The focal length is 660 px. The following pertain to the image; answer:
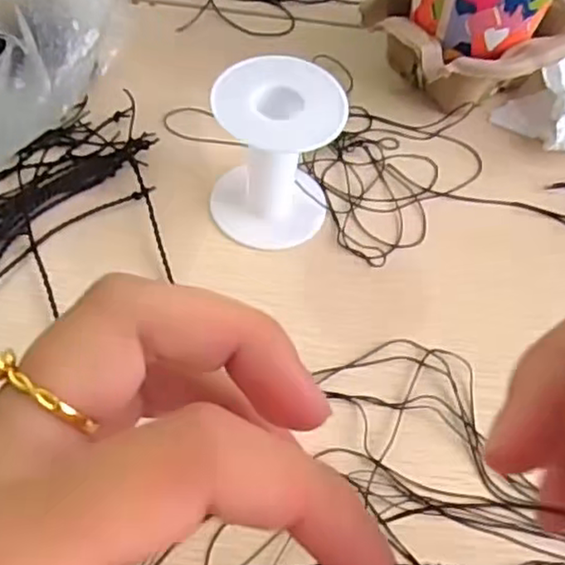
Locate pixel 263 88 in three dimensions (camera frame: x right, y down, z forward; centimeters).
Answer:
(-0.8, -8.4, 28.4)

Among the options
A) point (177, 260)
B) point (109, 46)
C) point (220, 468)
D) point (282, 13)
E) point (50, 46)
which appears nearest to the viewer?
point (220, 468)

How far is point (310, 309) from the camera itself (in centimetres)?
30.2

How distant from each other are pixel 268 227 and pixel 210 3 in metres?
0.188

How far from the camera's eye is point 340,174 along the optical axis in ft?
1.152

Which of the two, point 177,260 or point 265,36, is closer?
point 177,260

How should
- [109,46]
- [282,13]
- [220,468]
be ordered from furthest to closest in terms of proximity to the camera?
[282,13] > [109,46] > [220,468]

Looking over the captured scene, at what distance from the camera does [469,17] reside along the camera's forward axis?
0.344 meters

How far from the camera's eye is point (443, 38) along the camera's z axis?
359mm

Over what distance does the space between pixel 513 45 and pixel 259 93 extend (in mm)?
162

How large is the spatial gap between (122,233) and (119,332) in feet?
0.664

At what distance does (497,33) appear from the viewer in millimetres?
350

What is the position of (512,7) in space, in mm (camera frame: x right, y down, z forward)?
(117, -139, 337)

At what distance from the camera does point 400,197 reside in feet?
1.137

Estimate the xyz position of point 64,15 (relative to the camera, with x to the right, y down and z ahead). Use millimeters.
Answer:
(-91, -112, 275)

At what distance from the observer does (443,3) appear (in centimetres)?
34.7

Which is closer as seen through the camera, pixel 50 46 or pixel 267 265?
pixel 50 46

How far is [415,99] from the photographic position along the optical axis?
0.391 meters

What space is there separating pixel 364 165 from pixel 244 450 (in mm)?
271

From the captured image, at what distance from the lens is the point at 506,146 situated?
0.374 metres

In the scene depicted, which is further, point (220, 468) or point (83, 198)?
point (83, 198)

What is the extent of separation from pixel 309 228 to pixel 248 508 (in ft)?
0.764

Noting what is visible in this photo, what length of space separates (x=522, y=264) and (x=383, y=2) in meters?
0.173
